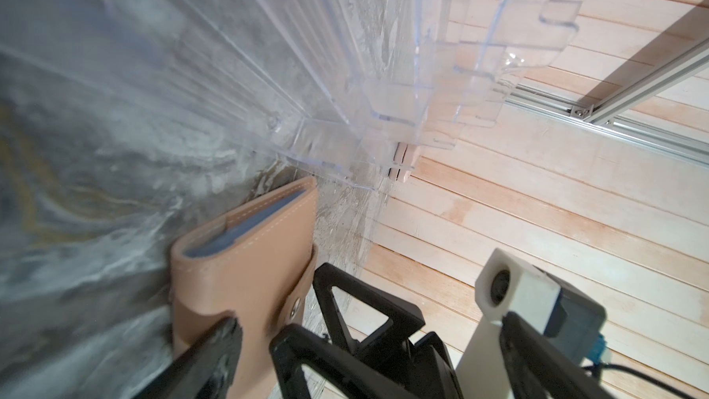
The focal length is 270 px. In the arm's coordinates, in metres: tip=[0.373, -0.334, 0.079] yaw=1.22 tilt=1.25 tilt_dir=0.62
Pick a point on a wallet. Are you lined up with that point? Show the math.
Wallet: pixel (242, 262)
Going straight down, the gripper lands at: (256, 272)
Gap right in the image ~ 0.000 m
Gap up in the image ~ 0.012 m
Image right, in the arm's axes = (cos(yaw), sin(yaw)) = (cos(1.22), sin(1.22)) = (0.344, 0.939)
Image up, in the arm's axes = (-sin(yaw), cos(yaw)) = (-0.939, 0.344)
Move = gap right * image right + gap up * image up = 0.000 * (0.344, 0.939) + 0.012 * (-0.939, 0.344) = (-0.011, 0.004) m
New position = tip + move = (0.373, -0.334) + (-0.011, 0.004) = (0.362, -0.330) m
Length of the move = sqrt((-0.011)**2 + 0.004**2) = 0.012 m
Lined up (within 0.02 m)? 0.012 < 0.02, so yes
